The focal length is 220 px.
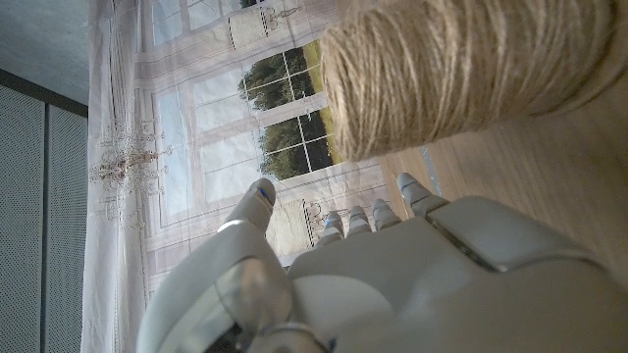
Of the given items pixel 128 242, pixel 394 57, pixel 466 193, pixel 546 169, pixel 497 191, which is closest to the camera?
pixel 394 57

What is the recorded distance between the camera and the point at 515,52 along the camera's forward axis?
83 mm

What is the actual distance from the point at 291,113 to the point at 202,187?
0.303m

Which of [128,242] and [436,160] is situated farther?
[128,242]

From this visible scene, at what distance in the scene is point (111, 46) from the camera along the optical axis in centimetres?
74.6

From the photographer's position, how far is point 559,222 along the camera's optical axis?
11.9cm

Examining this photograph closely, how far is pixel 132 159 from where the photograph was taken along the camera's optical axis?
63.6cm

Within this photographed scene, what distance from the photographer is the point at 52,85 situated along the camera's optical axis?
3.891 feet

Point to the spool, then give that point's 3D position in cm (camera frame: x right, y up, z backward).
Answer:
(472, 68), at (6.3, 4.0, -8.4)

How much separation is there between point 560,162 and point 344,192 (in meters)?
0.424

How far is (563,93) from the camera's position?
0.095m

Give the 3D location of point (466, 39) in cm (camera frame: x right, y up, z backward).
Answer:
(6.0, 5.0, -8.3)

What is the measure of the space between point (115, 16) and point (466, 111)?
3.761 feet

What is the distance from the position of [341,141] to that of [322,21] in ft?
2.180

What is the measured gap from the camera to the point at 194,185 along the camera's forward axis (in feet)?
1.944

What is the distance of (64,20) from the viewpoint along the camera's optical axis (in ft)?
3.003

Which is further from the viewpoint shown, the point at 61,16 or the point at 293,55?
the point at 61,16

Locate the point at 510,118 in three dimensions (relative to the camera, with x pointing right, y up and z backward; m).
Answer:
(0.097, 0.028, -0.105)
